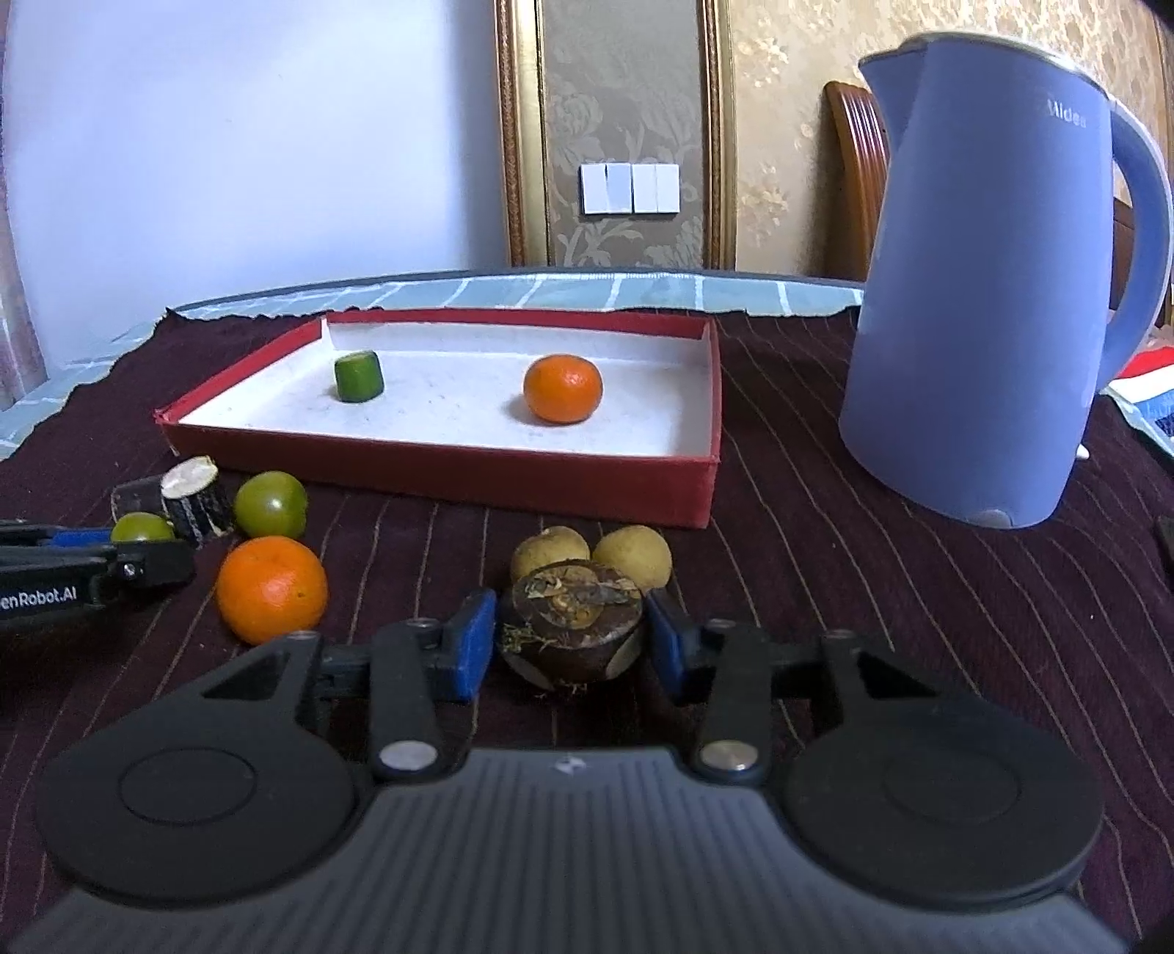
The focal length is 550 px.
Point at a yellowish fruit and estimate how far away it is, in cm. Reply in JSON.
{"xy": [637, 551], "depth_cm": 18.1}
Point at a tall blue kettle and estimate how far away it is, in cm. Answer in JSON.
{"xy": [984, 352], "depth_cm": 18.2}
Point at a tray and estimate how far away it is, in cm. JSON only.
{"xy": [450, 428], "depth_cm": 30.4}
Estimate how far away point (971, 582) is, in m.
0.17
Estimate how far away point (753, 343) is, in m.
0.40
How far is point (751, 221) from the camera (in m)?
0.96
